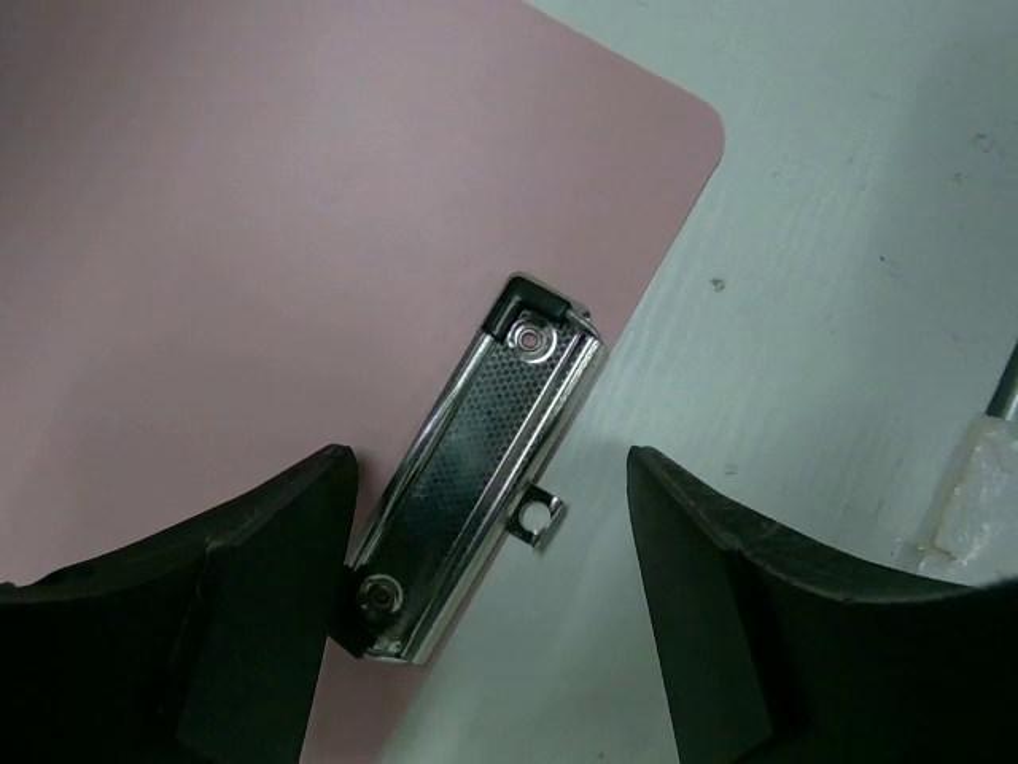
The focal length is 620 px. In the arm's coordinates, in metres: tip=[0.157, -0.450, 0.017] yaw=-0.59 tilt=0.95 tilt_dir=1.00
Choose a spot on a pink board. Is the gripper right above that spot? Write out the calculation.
Pink board: pixel (271, 206)
Spot straight below the gripper: (489, 458)
Error right in the image ~ -0.054 m
Error up in the image ~ 0.063 m
Image right, in the arm's axes = (cos(yaw), sin(yaw)) = (cos(-0.59), sin(-0.59)) = (0.831, -0.556)
Image up, in the arm's axes = (-sin(yaw), cos(yaw)) = (0.556, 0.831)
Move = error right * image right + error up * image up = -0.054 * (0.831, -0.556) + 0.063 * (0.556, 0.831) = (-0.010, 0.082) m
Goal = tip + move = (0.157, -0.450) + (-0.010, 0.082) = (0.147, -0.368) m
Length of the move = sqrt((-0.010)**2 + 0.082**2) = 0.083 m
Lined up (within 0.02 m)? 0.083 >= 0.02, so no
